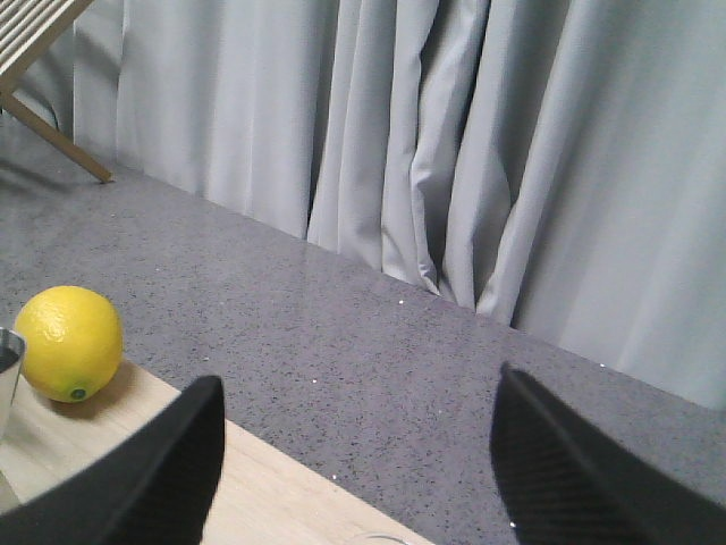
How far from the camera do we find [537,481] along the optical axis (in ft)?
0.31

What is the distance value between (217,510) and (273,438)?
86mm

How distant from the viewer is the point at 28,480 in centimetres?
31.4

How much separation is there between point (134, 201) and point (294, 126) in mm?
253

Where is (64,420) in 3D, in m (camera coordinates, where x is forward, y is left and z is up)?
(0.358, 0.194, -0.102)

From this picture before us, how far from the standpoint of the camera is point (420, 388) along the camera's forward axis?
0.48 metres

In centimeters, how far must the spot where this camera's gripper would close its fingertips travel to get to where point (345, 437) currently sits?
31.2

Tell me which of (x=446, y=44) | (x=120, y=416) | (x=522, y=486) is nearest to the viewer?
(x=522, y=486)

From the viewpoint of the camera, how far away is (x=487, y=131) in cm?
54.2

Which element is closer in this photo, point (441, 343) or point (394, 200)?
point (441, 343)

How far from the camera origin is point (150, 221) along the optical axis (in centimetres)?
70.9

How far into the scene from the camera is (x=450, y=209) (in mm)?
601

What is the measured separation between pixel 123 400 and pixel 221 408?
31.2 centimetres

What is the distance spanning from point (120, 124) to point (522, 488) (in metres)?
0.90

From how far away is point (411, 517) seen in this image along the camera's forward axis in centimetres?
35.6

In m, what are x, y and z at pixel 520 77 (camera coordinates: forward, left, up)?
(0.534, -0.146, 0.175)

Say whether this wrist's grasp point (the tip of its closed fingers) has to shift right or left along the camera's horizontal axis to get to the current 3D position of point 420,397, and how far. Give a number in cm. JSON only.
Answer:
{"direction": "right", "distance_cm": 4.4}

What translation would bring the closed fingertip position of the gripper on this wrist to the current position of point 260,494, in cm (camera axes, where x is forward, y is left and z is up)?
(21.3, 6.4, -10.6)

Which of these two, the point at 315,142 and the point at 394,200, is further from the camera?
the point at 315,142

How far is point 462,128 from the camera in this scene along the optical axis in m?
0.58

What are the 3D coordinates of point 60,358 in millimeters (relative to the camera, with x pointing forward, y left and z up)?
(343, 187, -60)

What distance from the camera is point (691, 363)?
0.53 metres

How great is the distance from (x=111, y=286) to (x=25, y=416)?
215 mm

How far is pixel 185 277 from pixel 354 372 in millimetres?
226

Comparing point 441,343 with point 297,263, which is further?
point 297,263

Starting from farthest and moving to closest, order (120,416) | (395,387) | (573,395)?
(573,395)
(395,387)
(120,416)

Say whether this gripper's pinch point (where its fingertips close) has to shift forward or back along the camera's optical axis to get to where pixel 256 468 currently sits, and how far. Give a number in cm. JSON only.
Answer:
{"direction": "forward", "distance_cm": 23.1}
